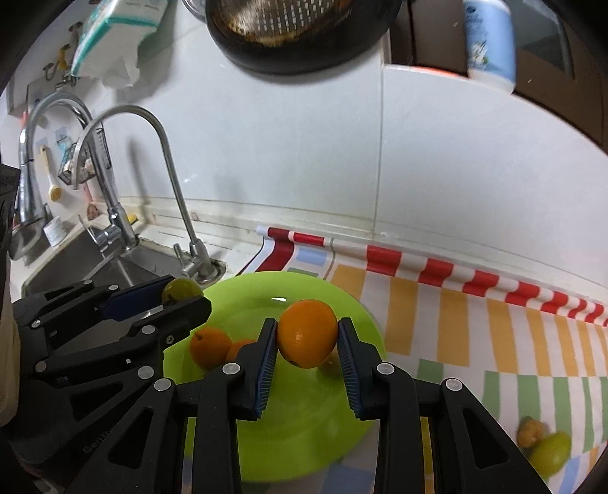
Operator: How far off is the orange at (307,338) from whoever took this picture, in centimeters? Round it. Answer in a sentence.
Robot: The orange at (307,338) lies at roughly 10 cm from the camera.
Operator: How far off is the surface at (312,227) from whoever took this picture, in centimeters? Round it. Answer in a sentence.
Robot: The surface at (312,227) lies at roughly 31 cm from the camera.
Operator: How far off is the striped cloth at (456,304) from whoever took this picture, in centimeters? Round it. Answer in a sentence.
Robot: The striped cloth at (456,304) lies at roughly 24 cm from the camera.
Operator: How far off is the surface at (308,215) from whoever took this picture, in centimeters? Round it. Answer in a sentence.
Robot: The surface at (308,215) lies at roughly 31 cm from the camera.
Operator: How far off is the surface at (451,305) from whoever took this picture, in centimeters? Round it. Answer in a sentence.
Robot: The surface at (451,305) lies at roughly 24 cm from the camera.
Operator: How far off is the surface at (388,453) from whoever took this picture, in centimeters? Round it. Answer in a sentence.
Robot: The surface at (388,453) lies at roughly 4 cm from the camera.
